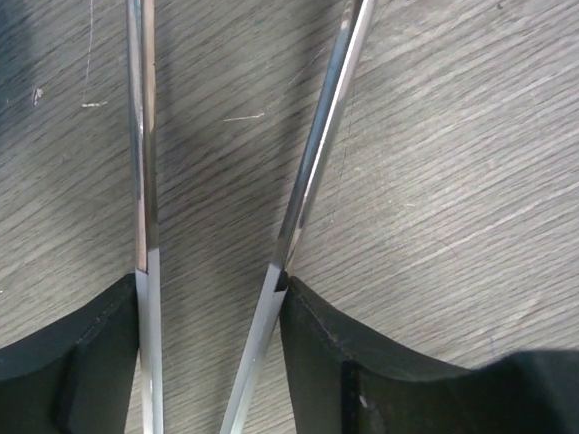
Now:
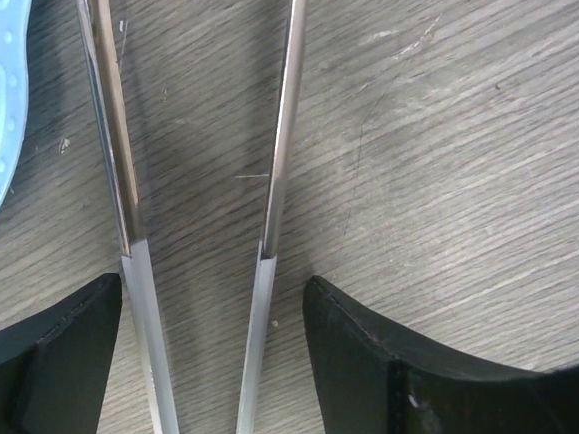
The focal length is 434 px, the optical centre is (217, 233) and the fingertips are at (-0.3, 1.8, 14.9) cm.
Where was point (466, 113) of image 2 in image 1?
[467, 37]
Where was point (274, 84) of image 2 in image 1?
[260, 15]
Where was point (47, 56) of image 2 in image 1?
out of view
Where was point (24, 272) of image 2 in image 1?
[6, 236]
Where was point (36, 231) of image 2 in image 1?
[14, 191]
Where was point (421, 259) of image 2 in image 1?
[421, 198]
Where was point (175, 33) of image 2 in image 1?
out of view
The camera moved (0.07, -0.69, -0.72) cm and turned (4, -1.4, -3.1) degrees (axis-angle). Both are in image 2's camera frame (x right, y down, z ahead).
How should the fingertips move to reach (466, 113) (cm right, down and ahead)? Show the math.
In image 1: (467, 37)
Lens distortion: small
Without the rotation = (467, 37) rotated by (-4, 1.4, 3.1) degrees = (484, 84)
Shift in y = 84 - 113 = -29 px
Pixels from centre = 84 - 233 = -149 px
Depth = (focal length × move down - pixels from centre × move ahead) / shift = (434 × (-0.69) - (-149) × (-0.72)) / (-29) = (-299.46 - 107.28) / (-29) = -406.74 / (-29) = 14.0 cm
Right of the camera = (x - centre x) × depth / focal length = (466 - 217) × 14.0 / 434 = 8.0 cm
Down from the camera = (y - centre y) × depth / focal length = (113 - 233) × 14.0 / 434 = -3.9 cm
Offset = (right, down, depth) - fingertips = (8.0, -3.9, 14.0) - (-0.3, 1.8, 14.9) = (8.3, -5.7, -0.9) cm
Between the fingers? no
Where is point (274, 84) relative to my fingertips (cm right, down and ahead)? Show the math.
In image 1: (260, 15)
Lens distortion: small
Without the rotation = (260, 15) rotated by (-4, 1.4, 3.1) degrees = (280, 54)
Shift in y = 54 - 84 = -30 px
Pixels from centre = 54 - 233 = -179 px
Depth = (focal length × move down - pixels from centre × move ahead) / shift = (434 × (-0.69) - (-179) × (-0.72)) / (-30) = (-299.46 - 128.88) / (-30) = -428.34 / (-30) = 14.3 cm
Right of the camera = (x - centre x) × depth / focal length = (274 - 217) × 14.3 / 434 = 1.9 cm
Down from the camera = (y - centre y) × depth / focal length = (84 - 233) × 14.3 / 434 = -4.9 cm
Offset = (right, down, depth) - fingertips = (1.9, -4.9, 14.3) - (-0.3, 1.8, 14.9) = (2.2, -6.7, -0.6) cm
Between the fingers? no
